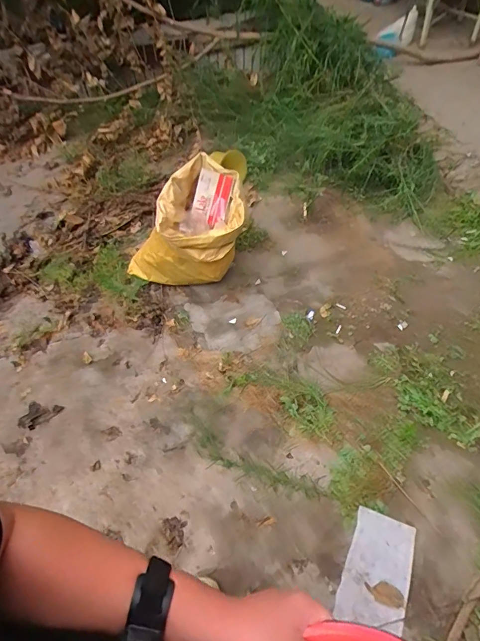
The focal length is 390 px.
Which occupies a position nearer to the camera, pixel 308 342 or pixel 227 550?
pixel 227 550

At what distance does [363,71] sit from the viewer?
232.9cm

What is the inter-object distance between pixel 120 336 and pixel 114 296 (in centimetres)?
21.1

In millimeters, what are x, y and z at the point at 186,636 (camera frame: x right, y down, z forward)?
(-49, 292, 362)

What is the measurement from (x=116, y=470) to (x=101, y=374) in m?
0.413

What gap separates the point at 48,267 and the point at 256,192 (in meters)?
1.218

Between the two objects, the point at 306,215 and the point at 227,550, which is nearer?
the point at 227,550

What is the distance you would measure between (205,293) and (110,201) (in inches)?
30.57

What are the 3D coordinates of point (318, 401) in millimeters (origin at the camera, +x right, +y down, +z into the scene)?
(316, 326, 1577)

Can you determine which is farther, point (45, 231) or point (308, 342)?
point (45, 231)

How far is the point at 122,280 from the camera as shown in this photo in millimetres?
1907

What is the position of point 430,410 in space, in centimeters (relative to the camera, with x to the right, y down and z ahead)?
(75.8, 35.8, 155.7)

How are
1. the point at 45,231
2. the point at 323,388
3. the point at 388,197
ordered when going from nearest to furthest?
the point at 323,388
the point at 45,231
the point at 388,197

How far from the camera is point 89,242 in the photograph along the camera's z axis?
206.2cm

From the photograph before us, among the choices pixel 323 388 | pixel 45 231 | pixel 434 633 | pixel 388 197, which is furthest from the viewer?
pixel 388 197

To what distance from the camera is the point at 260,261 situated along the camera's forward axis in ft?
6.684

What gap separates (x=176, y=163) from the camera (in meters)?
2.545

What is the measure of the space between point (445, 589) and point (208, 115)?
2764mm

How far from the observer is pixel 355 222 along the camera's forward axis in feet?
7.070

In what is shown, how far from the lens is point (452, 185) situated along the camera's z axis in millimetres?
2225

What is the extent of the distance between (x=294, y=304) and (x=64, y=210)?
1.375 meters

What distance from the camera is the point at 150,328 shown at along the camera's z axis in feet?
5.846

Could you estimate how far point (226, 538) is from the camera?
1.312 meters
